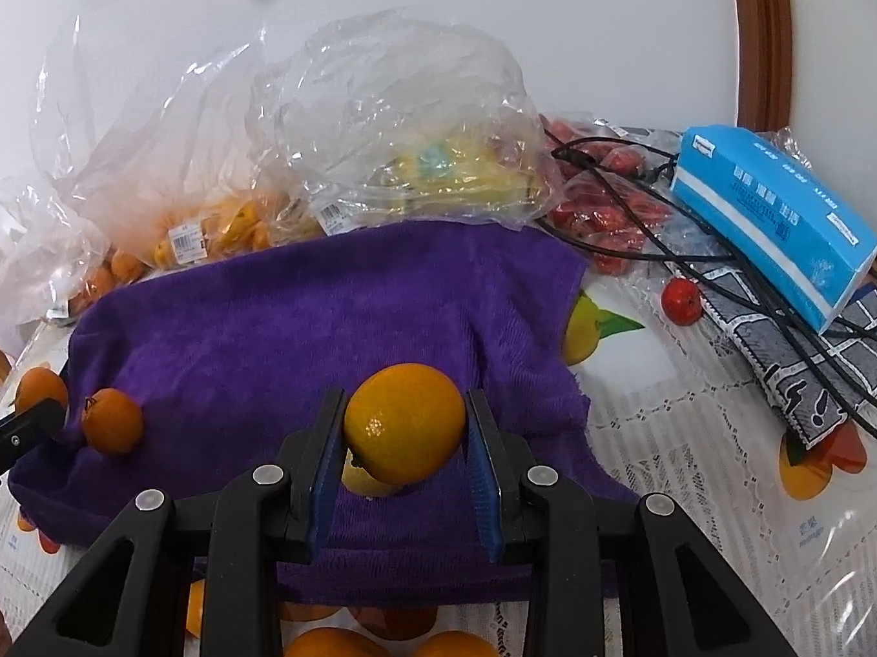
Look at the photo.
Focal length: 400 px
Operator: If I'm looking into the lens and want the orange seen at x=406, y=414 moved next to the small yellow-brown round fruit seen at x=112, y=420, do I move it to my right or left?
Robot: right
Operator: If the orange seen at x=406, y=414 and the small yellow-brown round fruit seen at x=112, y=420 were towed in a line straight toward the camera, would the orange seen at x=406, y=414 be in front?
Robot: yes
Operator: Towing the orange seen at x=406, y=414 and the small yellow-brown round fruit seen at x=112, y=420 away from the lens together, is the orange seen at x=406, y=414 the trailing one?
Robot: yes
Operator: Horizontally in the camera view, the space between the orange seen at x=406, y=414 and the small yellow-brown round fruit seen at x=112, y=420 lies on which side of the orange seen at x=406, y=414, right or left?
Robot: left
